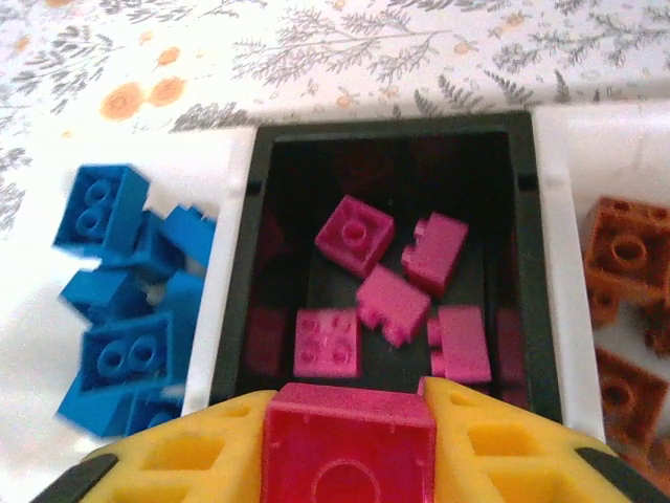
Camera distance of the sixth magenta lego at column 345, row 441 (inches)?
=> 3.0
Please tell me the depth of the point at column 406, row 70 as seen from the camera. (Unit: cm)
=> 28.4
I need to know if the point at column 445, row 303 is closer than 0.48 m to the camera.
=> yes
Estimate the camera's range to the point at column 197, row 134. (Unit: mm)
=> 198
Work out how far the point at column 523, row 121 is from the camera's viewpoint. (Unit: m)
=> 0.165
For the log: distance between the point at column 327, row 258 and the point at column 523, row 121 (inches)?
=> 4.9
